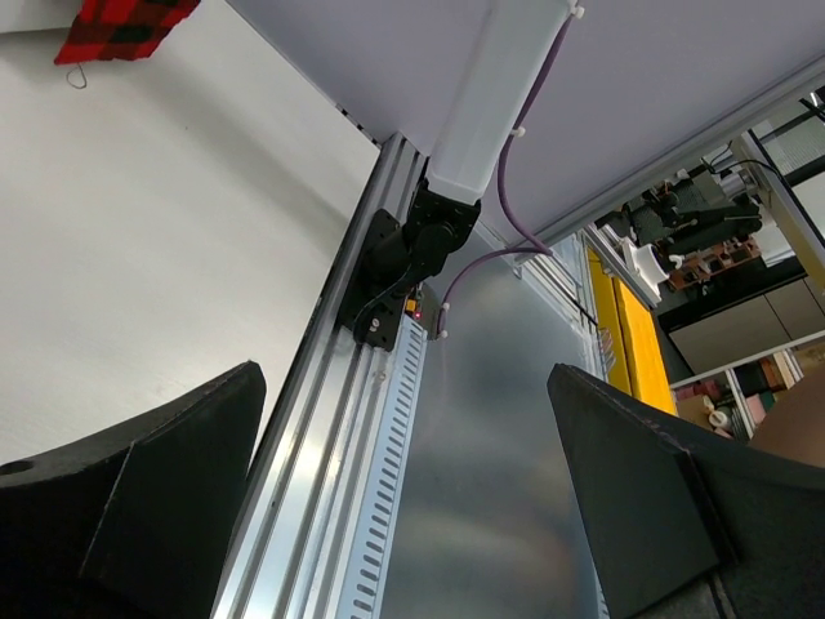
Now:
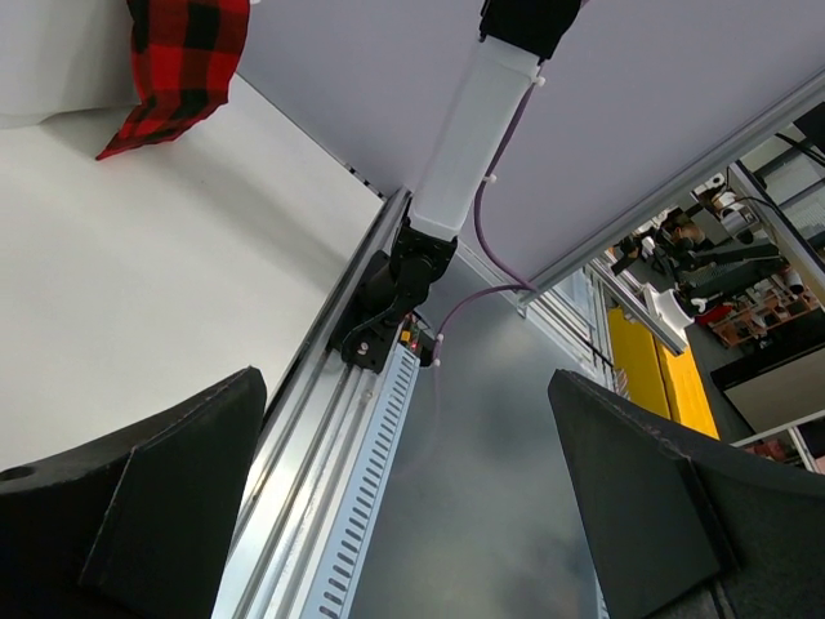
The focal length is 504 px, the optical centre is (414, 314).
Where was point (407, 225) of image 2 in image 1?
[425, 187]
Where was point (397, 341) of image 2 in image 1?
[404, 312]
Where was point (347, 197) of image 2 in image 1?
[341, 144]
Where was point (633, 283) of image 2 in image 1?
[612, 236]
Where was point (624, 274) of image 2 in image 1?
[605, 227]
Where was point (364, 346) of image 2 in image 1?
[375, 322]
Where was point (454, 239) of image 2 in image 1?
[477, 202]
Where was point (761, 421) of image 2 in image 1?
[700, 362]
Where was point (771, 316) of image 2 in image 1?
[716, 262]
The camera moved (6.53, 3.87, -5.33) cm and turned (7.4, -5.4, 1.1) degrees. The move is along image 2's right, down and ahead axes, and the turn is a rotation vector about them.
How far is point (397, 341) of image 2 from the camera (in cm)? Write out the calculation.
In image 1: (404, 312)
Lens distortion: small
Corrected for the turn = (404, 312) rotated by (-7.4, 5.4, -1.1) degrees = (452, 377)
Parallax in x = 452 - 397 = 55 px
Pixels from centre = 452 - 414 = 38 px
Depth = (focal length × move right - pixels from centre × move ahead) / parallax = (504 × 6.53 - 38 × (-5.33)) / 55 = (3291.12 - (-202.54)) / 55 = 3493.66 / 55 = 63.5 cm
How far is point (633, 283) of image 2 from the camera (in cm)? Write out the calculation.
In image 1: (612, 236)
Lens distortion: small
Corrected for the turn = (612, 236) rotated by (-7.4, 5.4, -1.1) degrees = (665, 295)
Parallax in x = 665 - 633 = 32 px
Pixels from centre = 665 - 414 = 251 px
Depth = (focal length × move right - pixels from centre × move ahead) / parallax = (504 × 6.53 - 251 × (-5.33)) / 32 = (3291.12 - (-1337.83)) / 32 = 4628.95 / 32 = 144.7 cm
